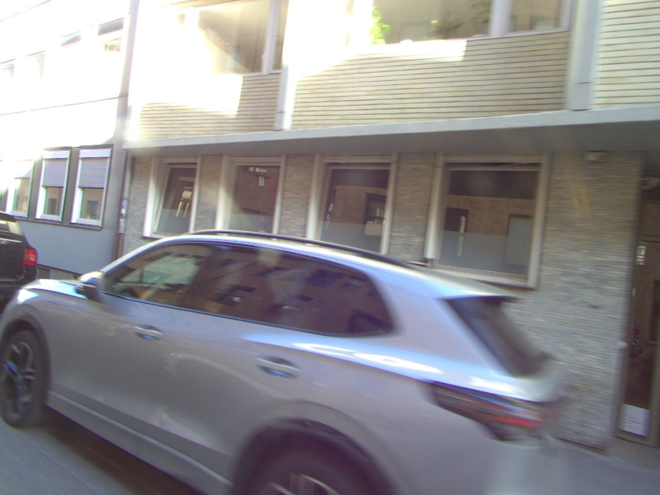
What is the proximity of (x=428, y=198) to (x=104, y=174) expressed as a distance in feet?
22.5

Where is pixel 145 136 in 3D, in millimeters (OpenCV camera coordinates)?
(-3461, -1995, 7548)

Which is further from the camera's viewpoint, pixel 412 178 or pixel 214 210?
pixel 214 210

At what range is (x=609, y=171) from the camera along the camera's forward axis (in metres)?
4.50

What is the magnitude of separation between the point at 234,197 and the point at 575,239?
518 cm

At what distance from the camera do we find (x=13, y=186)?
10515 mm

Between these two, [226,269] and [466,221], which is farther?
[466,221]

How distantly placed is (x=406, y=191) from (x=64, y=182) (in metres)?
8.02

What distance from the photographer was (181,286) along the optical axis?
12.3ft

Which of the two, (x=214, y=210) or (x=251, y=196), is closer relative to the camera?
(x=214, y=210)

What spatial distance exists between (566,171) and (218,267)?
13.5 feet

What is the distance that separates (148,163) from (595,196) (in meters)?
7.24

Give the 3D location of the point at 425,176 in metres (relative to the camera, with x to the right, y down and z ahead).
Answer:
(1.24, -0.88, 5.36)

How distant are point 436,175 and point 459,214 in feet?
17.9

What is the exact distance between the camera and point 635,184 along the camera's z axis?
14.5 feet

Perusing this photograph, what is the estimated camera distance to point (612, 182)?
4.46 meters

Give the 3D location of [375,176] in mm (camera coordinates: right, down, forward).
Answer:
(902, -1352, 8148)

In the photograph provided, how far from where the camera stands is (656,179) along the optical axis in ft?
16.0

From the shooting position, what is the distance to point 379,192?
889 centimetres

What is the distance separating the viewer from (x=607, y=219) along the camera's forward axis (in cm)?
448

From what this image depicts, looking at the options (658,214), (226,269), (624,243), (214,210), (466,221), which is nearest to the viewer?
(226,269)

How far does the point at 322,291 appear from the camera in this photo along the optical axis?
2122 millimetres

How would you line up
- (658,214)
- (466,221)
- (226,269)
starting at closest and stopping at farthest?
(226,269), (658,214), (466,221)
